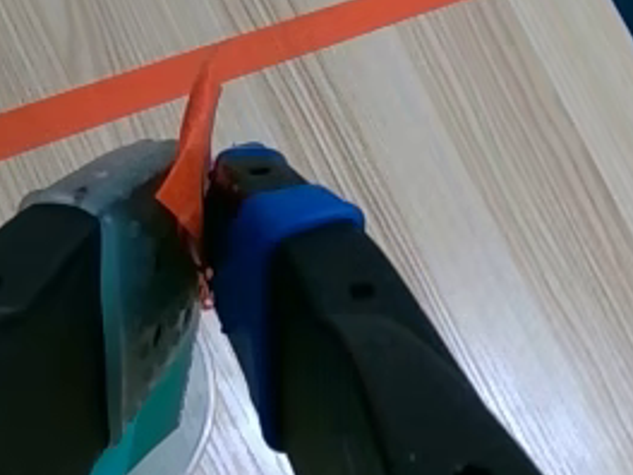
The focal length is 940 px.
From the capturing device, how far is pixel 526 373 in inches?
19.12

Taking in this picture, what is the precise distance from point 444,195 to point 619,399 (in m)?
0.142

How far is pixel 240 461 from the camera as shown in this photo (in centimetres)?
41.8

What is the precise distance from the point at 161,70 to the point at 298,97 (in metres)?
0.070

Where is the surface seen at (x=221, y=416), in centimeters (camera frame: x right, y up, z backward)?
(-4.2, -7.8, -41.9)

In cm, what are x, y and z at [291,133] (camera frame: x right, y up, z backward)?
(-1.3, 5.2, -46.2)

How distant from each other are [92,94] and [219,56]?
67 millimetres

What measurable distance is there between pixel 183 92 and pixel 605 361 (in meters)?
0.262

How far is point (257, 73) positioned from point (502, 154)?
0.143 m

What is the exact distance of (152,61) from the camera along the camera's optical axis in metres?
0.441

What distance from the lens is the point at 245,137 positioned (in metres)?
0.452

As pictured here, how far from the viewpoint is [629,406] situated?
1.659 ft

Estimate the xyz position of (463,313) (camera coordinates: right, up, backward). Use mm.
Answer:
(73, -37, -478)

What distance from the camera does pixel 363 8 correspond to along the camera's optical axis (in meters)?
0.494

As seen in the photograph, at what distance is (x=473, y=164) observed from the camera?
0.501 m

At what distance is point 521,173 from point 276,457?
8.01 inches

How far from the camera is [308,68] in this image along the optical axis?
47.3cm

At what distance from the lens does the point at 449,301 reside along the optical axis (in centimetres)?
47.6
